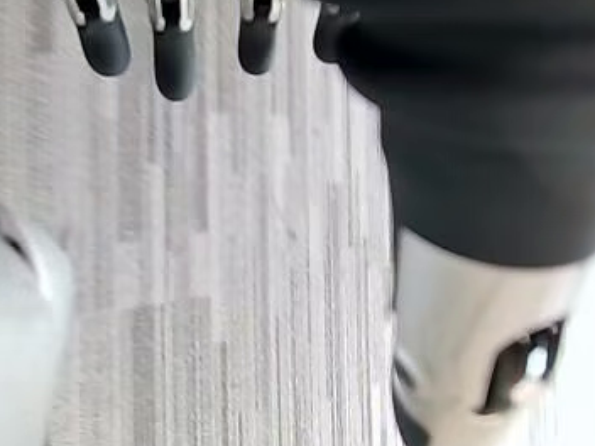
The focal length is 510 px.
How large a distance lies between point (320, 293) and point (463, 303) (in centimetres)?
78.0

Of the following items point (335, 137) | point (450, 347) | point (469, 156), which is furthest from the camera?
point (335, 137)

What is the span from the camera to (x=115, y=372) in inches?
24.99

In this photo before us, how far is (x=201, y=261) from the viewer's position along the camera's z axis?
714mm

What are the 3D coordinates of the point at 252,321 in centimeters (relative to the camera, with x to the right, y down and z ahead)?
(-6.7, 14.6, 77.7)

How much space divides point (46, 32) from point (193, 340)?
439mm

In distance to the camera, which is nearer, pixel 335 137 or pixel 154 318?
pixel 154 318

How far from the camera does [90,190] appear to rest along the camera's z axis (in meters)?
0.596

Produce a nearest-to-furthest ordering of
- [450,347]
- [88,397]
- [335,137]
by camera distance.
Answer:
1. [450,347]
2. [88,397]
3. [335,137]

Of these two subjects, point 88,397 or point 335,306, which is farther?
point 335,306

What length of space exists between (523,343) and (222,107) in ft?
2.204

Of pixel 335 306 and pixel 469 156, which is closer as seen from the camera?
pixel 469 156

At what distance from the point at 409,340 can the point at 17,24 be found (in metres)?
0.591

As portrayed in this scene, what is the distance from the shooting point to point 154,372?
673 mm

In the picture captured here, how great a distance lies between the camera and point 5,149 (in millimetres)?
526

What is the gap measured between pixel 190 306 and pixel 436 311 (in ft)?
2.119

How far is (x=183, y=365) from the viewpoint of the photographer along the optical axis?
704 mm

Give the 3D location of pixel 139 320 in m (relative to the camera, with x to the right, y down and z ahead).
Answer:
(-0.203, 0.125, 0.654)

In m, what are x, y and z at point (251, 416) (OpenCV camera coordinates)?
(-0.070, 0.283, 0.784)

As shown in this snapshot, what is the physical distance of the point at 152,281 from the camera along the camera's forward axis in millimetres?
663

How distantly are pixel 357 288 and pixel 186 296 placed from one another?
0.326m

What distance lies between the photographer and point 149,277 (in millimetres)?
660

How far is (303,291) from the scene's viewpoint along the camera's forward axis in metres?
0.836
